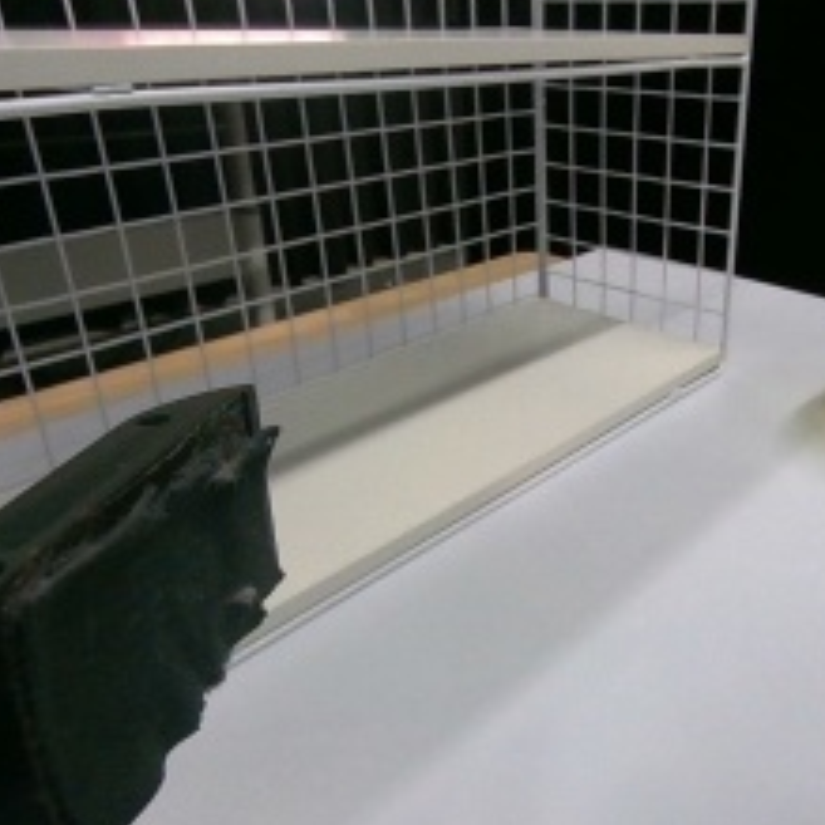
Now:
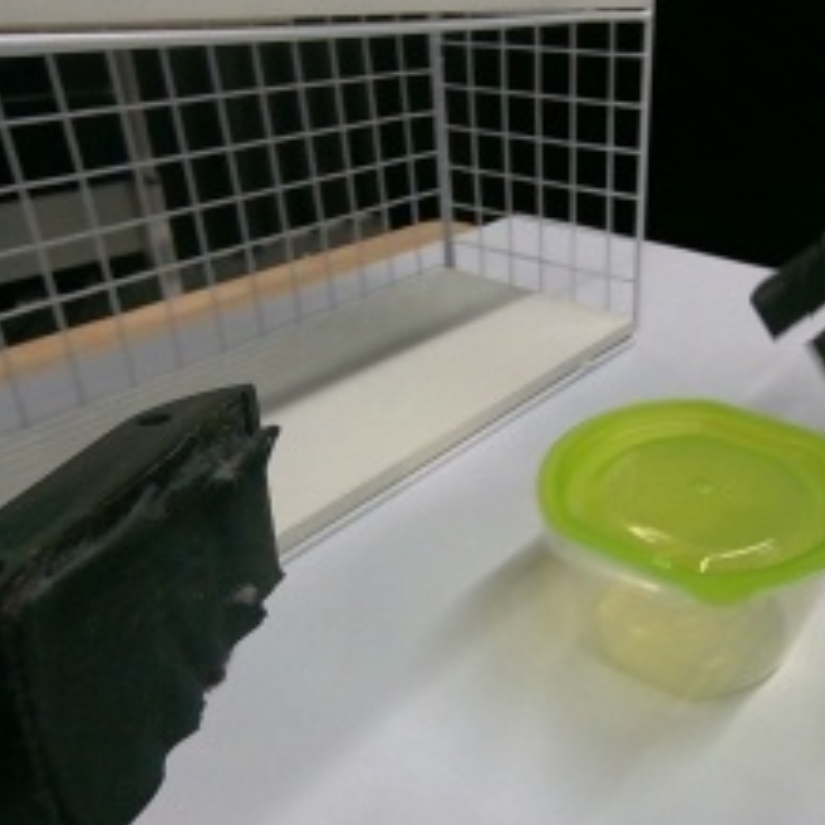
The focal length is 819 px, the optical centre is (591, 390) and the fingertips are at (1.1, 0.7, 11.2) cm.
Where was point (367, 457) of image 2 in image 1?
[451, 483]
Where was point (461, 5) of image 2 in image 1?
[565, 54]
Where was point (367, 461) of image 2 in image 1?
[451, 486]
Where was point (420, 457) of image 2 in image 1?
[505, 483]
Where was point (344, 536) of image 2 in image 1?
[428, 558]
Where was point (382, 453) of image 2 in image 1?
[466, 479]
